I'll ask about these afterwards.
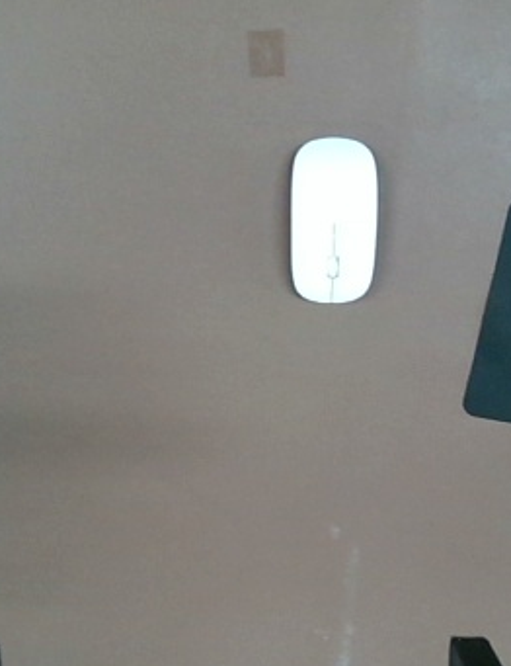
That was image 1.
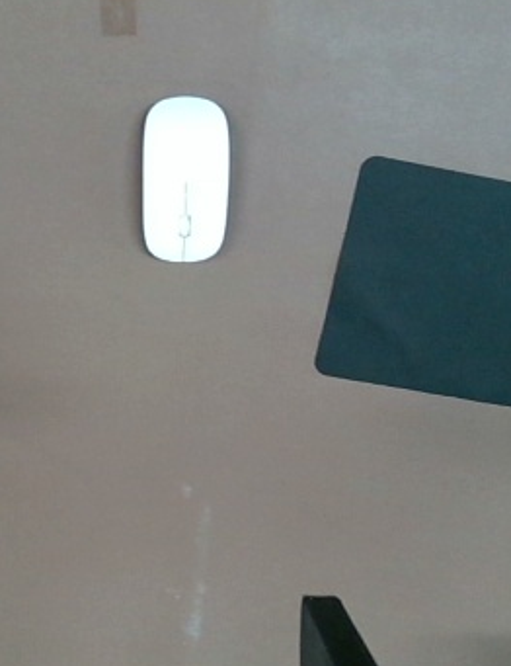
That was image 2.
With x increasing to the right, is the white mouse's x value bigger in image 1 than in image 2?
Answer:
yes
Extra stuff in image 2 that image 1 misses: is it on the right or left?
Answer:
right
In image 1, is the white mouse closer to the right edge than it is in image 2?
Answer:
yes
